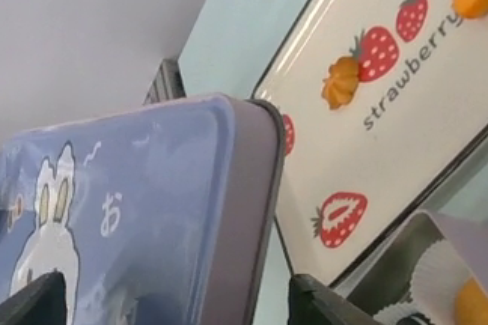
Prompt: If one sentence says the white rabbit is not left of centre and another says the white rabbit is not right of centre, which sentence is wrong, the second or the first? Return JSON.
Response: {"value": "the first"}

Prompt: Which of left or right would make the claim 'the white rabbit isn't on the gripper's ___' a lie, judging by the camera view? Return JSON.
Response: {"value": "left"}

